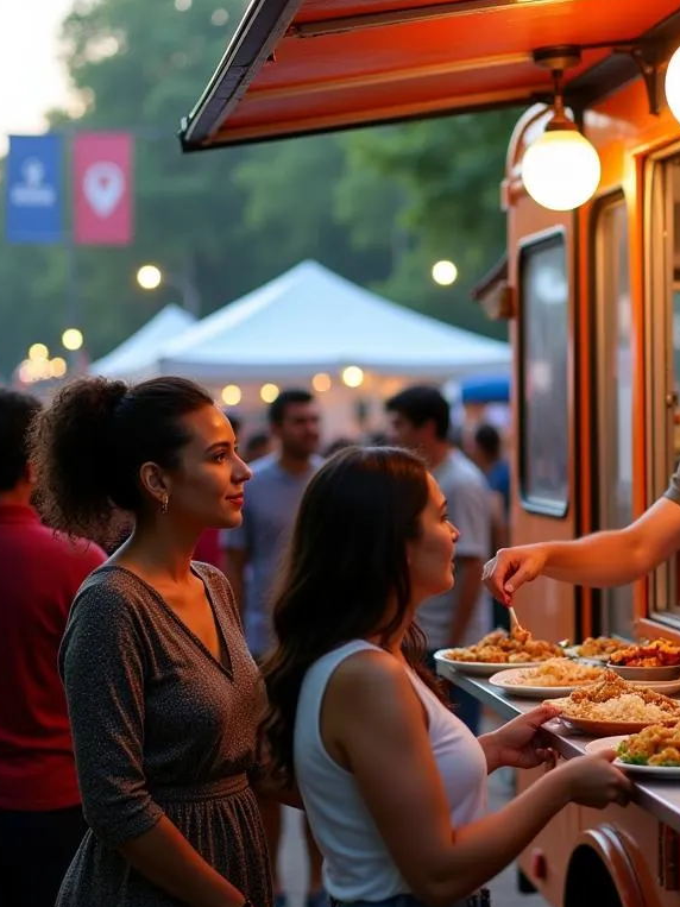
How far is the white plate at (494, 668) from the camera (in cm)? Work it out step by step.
Endpoints: (434, 655), (531, 668)
Real span: about 27.7 cm
Span in the image = sqrt((531 - 434)^2 + (668 - 655)^2) = 98 px
Focal length: about 1640 px
Distance from the camera = focal length * real span / span in the image = 1640 * 27.7 / 98 = 463.6 cm
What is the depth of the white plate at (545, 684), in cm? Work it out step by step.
Endpoints: (490, 685), (601, 667)
Real span: about 28.6 cm
Span in the image = sqrt((601 - 490)^2 + (685 - 667)^2) = 112 px
Distance from the camera = focal length * real span / span in the image = 1640 * 28.6 / 112 = 418.8 cm
